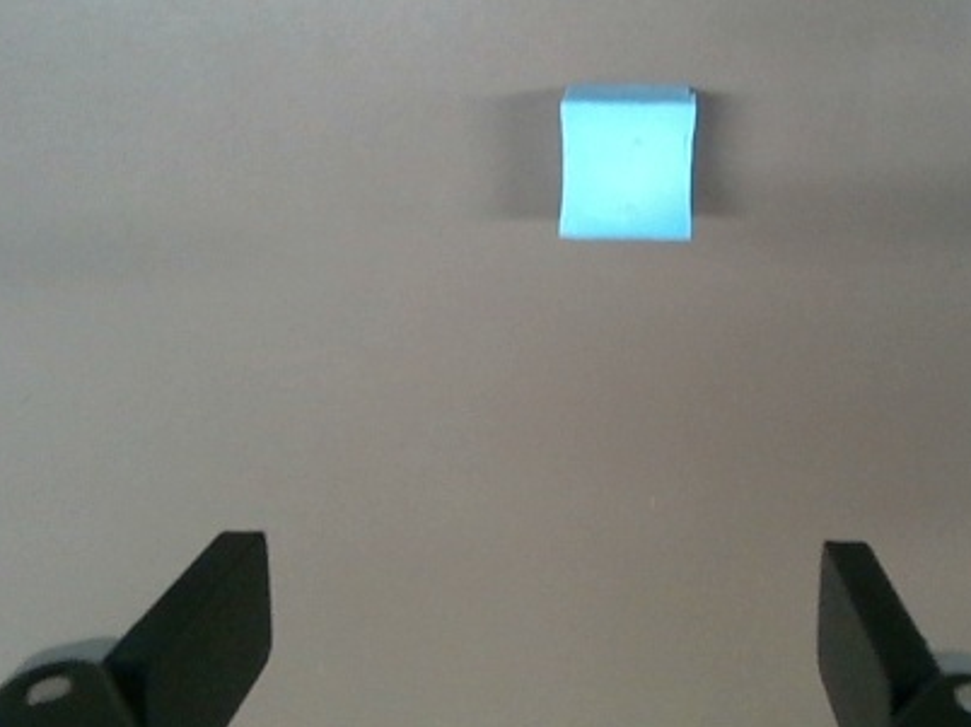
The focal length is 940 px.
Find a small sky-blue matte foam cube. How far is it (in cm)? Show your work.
Location: (626, 131)
Opposite edges: (564, 163), (692, 163)
Size in the image = 692 − 564 = 128 px
True size ≈ 5.6 cm
Depth = focal length × true size ÷ size in the image = 940 × 5.6 ÷ 128 = 41.1 cm
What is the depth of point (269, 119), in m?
0.465
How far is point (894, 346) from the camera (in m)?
0.493
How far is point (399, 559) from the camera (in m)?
0.535
